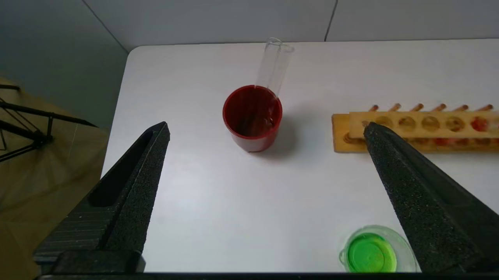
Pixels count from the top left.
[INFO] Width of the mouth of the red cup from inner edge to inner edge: 77 mm
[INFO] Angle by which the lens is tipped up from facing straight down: 19°
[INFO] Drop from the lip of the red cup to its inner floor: 90 mm
